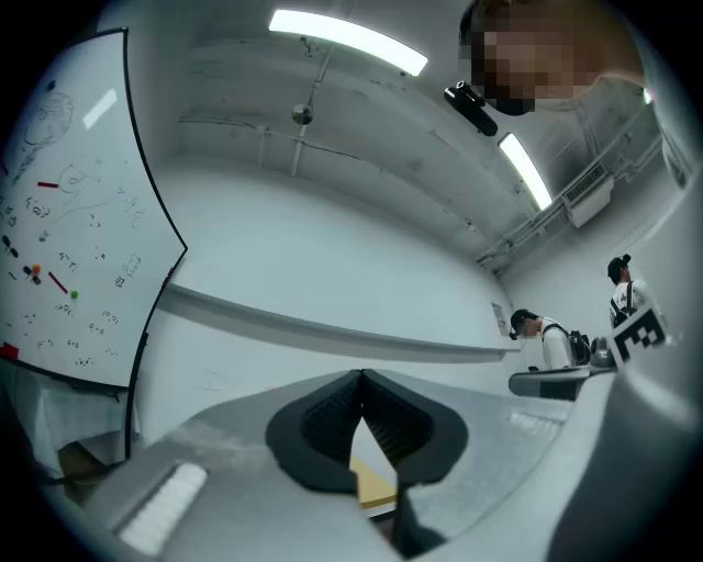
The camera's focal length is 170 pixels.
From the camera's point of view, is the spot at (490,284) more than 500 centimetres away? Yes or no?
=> No.
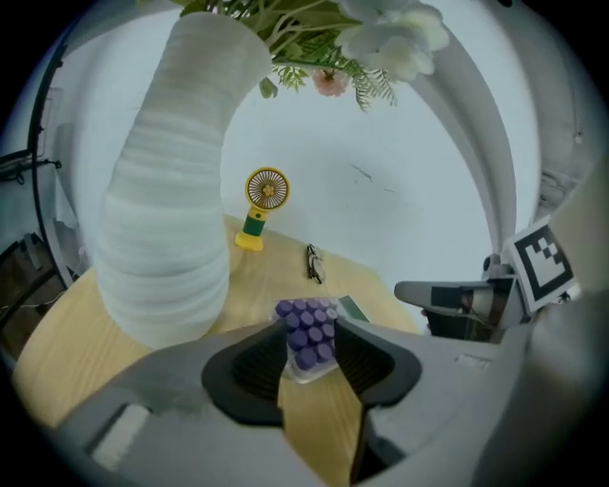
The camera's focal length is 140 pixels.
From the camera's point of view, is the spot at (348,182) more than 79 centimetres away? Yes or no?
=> No.
